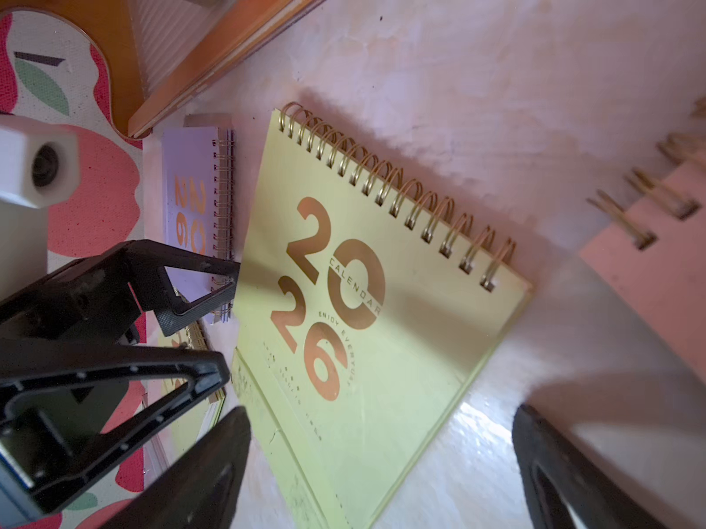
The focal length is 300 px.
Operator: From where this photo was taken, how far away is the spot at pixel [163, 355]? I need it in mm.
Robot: Approx. 134 mm
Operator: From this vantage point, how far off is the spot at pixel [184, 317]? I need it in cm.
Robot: Approx. 21.5 cm
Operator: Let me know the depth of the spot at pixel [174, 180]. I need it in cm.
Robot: Approx. 30.5 cm
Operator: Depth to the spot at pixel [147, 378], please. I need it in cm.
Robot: Approx. 13.4 cm
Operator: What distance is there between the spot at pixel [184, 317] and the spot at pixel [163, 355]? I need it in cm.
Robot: Approx. 8.7 cm
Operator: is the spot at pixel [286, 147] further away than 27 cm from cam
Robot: No
